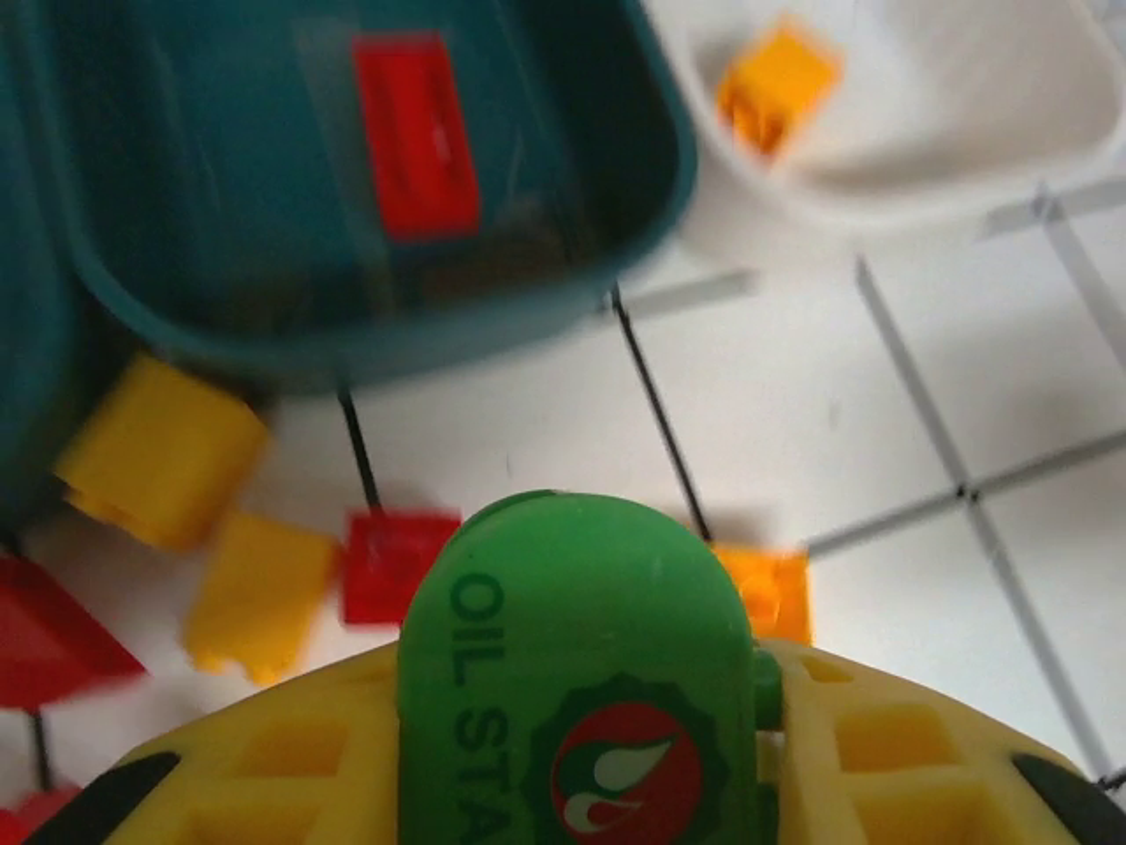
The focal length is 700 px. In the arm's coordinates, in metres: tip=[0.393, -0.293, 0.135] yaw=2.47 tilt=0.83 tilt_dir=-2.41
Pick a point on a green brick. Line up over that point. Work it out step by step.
Green brick: pixel (572, 634)
Going straight down, the gripper lands at: (570, 680)
Gap right in the picture: about -0.007 m
Gap up in the picture: about 0.003 m
Picture right, in the arm's axes = (cos(yaw), sin(yaw)) = (cos(2.47), sin(2.47)) = (-0.783, 0.622)
Picture up, in the arm's axes = (-sin(yaw), cos(yaw)) = (-0.622, -0.783)
Move = gap right * picture right + gap up * picture up = -0.007 * (-0.783, 0.622) + 0.003 * (-0.622, -0.783) = (0.004, -0.007) m
New position = tip + move = (0.393, -0.293) + (0.004, -0.007) = (0.397, -0.300) m
Distance to move = sqrt(0.004^2 + (-0.007)^2) = 0.008 m
Lined up to begin with (within 0.02 m)? 0.008 < 0.02, so yes
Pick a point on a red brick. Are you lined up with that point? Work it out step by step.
Red brick: pixel (414, 132)
Going straight down, the gripper lands at: (570, 680)
Gap right in the picture: about -0.035 m
Gap up in the picture: about 0.176 m
Picture right, in the arm's axes = (cos(yaw), sin(yaw)) = (cos(2.47), sin(2.47)) = (-0.783, 0.622)
Picture up, in the arm's axes = (-sin(yaw), cos(yaw)) = (-0.622, -0.783)
Move = gap right * picture right + gap up * picture up = -0.035 * (-0.783, 0.622) + 0.176 * (-0.622, -0.783) = (-0.082, -0.160) m
New position = tip + move = (0.393, -0.293) + (-0.082, -0.160) = (0.311, -0.453) m
Distance to move = sqrt((-0.082)^2 + (-0.160)^2) = 0.180 m
Lined up (within 0.02 m)? 0.180 >= 0.02, so no
